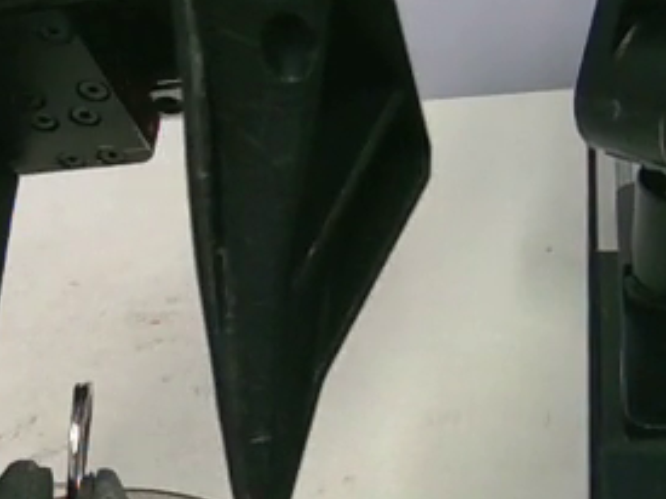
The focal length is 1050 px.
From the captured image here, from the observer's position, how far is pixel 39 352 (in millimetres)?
555

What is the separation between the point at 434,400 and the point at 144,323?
0.17 m

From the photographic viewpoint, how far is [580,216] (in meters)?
0.61

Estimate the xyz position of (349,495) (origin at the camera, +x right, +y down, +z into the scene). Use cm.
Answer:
(0.6, 10.3, 44.3)

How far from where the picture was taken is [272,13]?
0.15 meters

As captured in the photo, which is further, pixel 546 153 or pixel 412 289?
pixel 546 153

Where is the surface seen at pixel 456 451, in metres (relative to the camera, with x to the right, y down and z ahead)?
(0.051, 0.087, 0.462)

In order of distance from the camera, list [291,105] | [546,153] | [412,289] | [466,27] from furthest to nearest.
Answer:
[466,27], [546,153], [412,289], [291,105]

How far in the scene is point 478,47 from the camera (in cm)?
80.4

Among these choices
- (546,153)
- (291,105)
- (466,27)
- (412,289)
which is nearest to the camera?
(291,105)

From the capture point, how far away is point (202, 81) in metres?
0.15

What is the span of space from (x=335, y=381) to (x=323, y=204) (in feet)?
1.11

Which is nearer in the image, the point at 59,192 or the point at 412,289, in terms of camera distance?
the point at 412,289

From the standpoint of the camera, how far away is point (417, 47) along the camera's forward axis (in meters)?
0.81

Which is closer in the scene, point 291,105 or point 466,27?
point 291,105

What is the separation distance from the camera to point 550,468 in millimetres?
448

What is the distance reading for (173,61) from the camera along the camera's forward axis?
0.695 ft

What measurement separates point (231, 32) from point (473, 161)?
0.54 metres

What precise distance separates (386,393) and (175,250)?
0.629 feet

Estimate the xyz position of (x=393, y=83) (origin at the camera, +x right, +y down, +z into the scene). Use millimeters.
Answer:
(9, -28, 191)

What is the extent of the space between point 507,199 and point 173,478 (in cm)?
27.2

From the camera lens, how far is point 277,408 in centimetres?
17.0

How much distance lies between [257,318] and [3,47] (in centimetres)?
7.7
